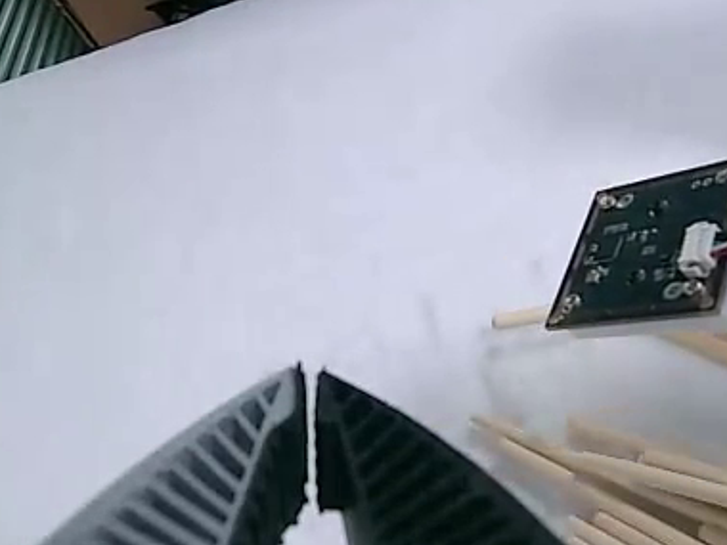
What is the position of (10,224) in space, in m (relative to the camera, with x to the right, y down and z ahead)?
(-0.176, -0.024, 0.428)

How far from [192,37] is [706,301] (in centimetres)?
34.2

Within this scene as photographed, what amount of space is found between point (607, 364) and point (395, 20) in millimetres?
219

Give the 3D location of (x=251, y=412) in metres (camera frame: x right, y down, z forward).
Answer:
(-0.016, 0.020, 0.125)

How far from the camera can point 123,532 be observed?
0.327ft

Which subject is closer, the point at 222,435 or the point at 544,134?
the point at 222,435

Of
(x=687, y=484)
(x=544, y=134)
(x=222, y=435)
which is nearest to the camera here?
(x=222, y=435)

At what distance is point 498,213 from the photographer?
32.5cm

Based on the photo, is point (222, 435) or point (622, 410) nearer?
point (222, 435)

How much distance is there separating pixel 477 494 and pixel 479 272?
8.10 inches

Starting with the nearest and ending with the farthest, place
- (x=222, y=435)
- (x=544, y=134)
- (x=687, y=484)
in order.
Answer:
1. (x=222, y=435)
2. (x=687, y=484)
3. (x=544, y=134)

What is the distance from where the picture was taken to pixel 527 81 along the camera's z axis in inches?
14.28

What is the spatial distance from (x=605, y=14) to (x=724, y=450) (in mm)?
202

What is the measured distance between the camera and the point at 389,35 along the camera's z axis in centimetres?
41.4

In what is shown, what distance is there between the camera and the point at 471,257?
1.040ft

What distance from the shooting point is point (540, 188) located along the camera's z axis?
32.5 cm

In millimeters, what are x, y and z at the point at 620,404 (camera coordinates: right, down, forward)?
(76, 39, 264)

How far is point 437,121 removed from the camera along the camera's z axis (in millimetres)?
368

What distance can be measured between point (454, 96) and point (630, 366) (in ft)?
0.502

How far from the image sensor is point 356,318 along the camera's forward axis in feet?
1.048

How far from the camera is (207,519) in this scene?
0.103m

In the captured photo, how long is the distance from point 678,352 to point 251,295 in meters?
0.160

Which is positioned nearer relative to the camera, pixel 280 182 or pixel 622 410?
pixel 622 410
